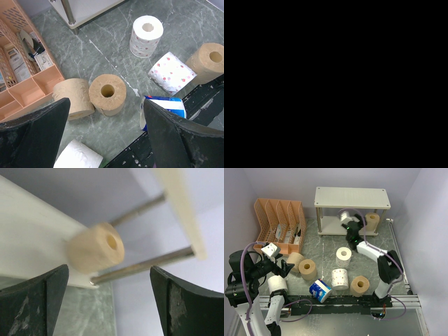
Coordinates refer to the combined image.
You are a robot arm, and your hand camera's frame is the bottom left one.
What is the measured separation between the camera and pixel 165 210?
1.611 ft

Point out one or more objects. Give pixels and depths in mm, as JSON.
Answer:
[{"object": "tan roll", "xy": [95, 252], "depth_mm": 318}]

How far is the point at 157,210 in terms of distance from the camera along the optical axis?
489 mm

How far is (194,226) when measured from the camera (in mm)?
170

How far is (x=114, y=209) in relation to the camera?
476 mm

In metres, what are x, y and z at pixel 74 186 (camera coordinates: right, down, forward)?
(-0.115, -0.182, 0.386)

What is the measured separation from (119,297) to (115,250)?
0.32 metres

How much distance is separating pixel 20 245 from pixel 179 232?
51.2 centimetres

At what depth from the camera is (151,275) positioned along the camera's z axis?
143 millimetres

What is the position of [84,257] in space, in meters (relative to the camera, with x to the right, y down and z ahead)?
(-0.073, 0.016, 0.335)

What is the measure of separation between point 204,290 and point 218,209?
0.53 metres

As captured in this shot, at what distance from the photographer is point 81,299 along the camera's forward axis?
1.386ft

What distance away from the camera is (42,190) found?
1.229 ft

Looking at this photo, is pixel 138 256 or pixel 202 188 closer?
pixel 202 188

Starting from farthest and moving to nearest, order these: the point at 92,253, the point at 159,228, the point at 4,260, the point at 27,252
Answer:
the point at 159,228 → the point at 92,253 → the point at 27,252 → the point at 4,260

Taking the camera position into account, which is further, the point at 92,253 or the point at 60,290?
the point at 92,253

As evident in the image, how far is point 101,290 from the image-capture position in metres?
0.51

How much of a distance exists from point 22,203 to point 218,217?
1.916 feet
